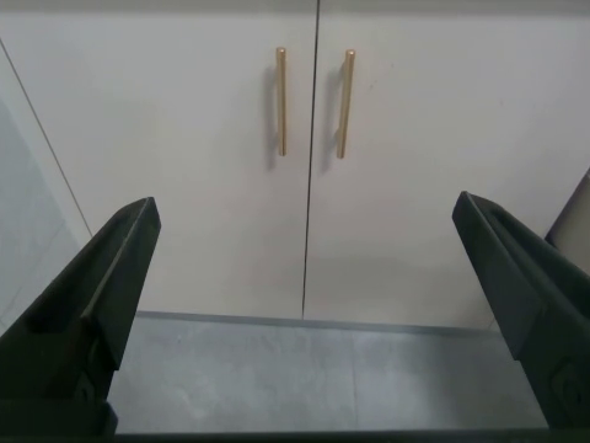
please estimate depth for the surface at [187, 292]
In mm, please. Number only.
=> 818
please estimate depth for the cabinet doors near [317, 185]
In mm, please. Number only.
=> 618
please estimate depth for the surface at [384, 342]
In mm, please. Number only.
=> 968
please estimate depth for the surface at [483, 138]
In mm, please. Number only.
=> 559
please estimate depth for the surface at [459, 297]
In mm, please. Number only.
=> 813
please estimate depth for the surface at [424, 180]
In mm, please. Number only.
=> 610
